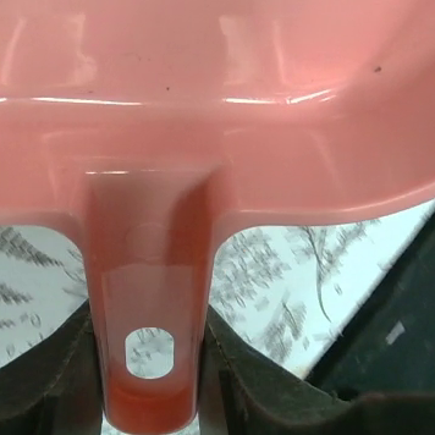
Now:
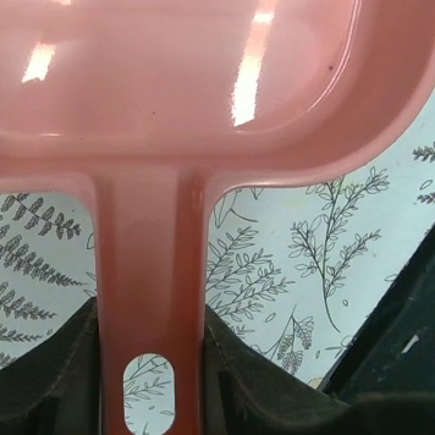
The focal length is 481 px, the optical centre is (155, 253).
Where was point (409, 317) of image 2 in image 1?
[398, 306]
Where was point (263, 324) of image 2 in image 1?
[255, 312]
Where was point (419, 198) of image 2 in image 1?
hidden
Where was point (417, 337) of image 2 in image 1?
[403, 328]
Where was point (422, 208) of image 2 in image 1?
hidden
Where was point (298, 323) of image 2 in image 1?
[291, 311]
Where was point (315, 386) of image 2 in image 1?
[302, 378]
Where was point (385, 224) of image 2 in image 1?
hidden
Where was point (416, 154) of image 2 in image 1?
hidden
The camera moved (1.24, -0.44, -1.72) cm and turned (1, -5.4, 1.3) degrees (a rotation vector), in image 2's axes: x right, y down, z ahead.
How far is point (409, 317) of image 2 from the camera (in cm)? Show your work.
In image 1: (398, 306)
Lens distortion: small
Corrected for the turn = (398, 306) rotated by (-1, 5.4, -1.3) degrees = (460, 311)
Shift in x = 460 − 409 = 51 px
Pixels from centre = 460 − 155 = 305 px
Depth = (focal length × move right − pixels from centre × move ahead) ÷ shift = (481 × 1.24 − 305 × (-1.72)) ÷ 51 = (596.44 − (-524.6)) ÷ 51 = 1121.04 ÷ 51 = 22.0 cm
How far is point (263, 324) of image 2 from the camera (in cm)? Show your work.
In image 1: (255, 312)
Lens distortion: small
Corrected for the turn = (255, 312) rotated by (-1, 5.4, -1.3) degrees = (305, 319)
Shift in x = 305 − 263 = 42 px
Pixels from centre = 305 − 155 = 150 px
Depth = (focal length × move right − pixels from centre × move ahead) ÷ shift = (481 × 1.24 − 150 × (-1.72)) ÷ 42 = (596.44 − (-258)) ÷ 42 = 854.44 ÷ 42 = 20.3 cm
